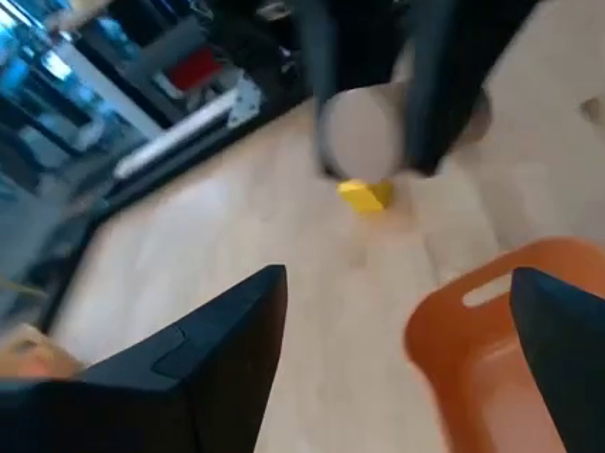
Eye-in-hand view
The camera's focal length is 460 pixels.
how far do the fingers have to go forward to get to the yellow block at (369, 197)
26.6 centimetres
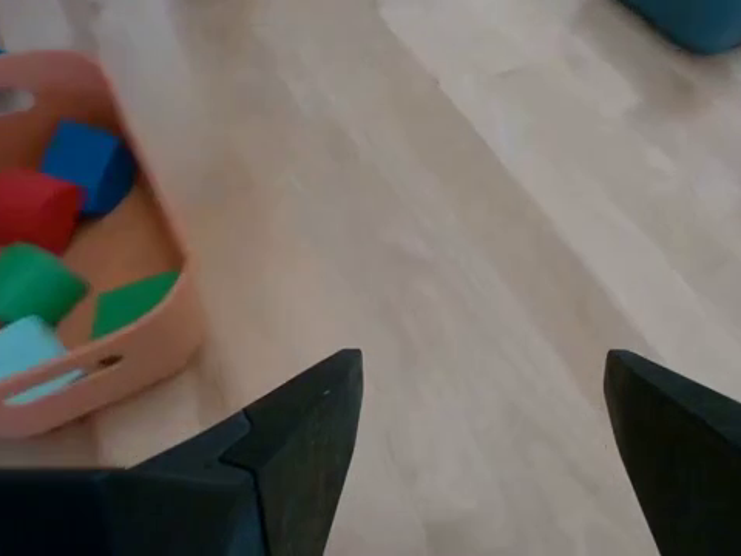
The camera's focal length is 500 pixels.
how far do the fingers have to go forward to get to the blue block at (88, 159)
14.0 centimetres
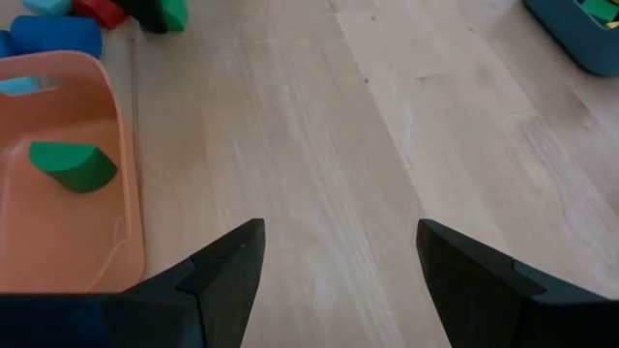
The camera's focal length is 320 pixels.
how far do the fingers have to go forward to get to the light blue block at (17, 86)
10.5 centimetres
